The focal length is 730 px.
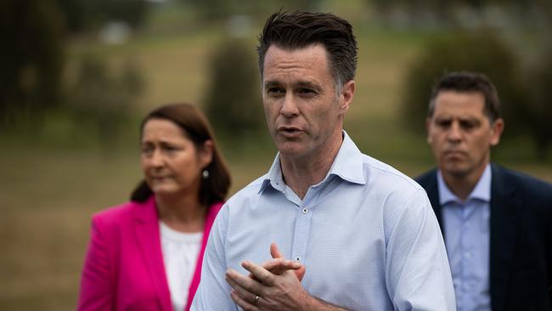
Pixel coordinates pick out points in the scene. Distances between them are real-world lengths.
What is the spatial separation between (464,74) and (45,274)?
10.3 meters

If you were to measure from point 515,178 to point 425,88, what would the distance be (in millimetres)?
11546

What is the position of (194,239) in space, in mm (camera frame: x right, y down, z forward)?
(-459, 473, 4148)

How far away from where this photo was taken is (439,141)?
4.17 meters

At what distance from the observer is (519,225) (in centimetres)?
368

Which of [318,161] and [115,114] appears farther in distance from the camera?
[115,114]

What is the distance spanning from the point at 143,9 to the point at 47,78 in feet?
7.85

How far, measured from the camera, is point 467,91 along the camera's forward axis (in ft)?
14.0

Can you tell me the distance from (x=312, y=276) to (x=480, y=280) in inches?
67.9

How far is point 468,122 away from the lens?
13.8ft

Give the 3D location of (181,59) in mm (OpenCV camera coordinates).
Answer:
(-1966, -2002, 15234)

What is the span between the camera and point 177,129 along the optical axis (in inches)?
167

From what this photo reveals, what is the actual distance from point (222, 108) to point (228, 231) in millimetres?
12109

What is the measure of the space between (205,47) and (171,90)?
3.80 feet

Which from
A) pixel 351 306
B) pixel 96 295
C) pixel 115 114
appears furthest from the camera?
pixel 115 114

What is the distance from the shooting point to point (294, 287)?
7.22 feet

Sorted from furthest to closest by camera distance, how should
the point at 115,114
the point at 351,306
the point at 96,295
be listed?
the point at 115,114 → the point at 96,295 → the point at 351,306

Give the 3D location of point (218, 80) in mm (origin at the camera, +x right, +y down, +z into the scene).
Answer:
(-1148, -1505, 14688)

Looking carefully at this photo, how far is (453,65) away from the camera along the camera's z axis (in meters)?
15.3

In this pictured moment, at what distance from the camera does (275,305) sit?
222cm

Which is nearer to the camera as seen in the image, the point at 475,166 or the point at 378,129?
the point at 475,166

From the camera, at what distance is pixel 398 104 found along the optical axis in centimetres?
1542

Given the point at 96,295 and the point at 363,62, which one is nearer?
the point at 96,295
